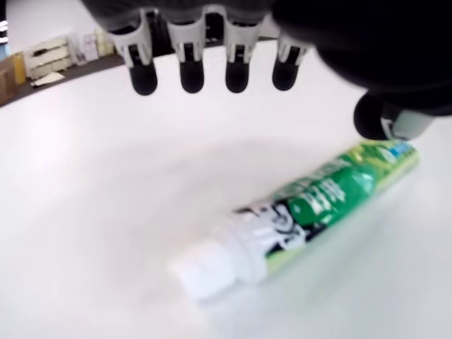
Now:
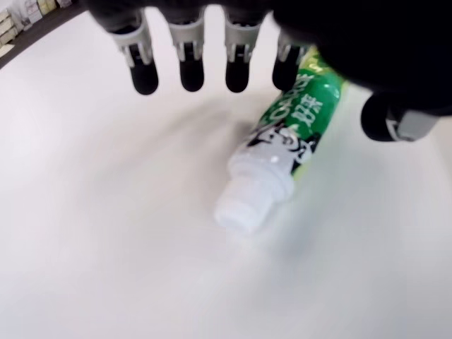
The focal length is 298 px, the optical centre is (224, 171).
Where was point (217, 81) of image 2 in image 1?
[249, 173]
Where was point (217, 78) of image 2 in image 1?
[250, 168]
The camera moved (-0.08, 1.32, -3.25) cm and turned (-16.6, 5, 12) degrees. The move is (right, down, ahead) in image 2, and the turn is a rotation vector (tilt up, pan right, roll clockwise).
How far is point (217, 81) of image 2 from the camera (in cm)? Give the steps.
Match in image 1: (249, 173)
Lens distortion: small
Corrected for the turn = (249, 173) rotated by (16.6, -5, -12) degrees = (214, 82)
Shift in x = 214 - 217 = -3 px, too small to triangulate
Depth ≈ 23.3 cm
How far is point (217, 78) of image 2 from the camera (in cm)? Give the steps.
Match in image 1: (250, 168)
Lens distortion: small
Corrected for the turn = (250, 168) rotated by (16.6, -5, -12) degrees = (214, 77)
Shift in x = 214 - 217 = -3 px, too small to triangulate
Depth ≈ 23.6 cm
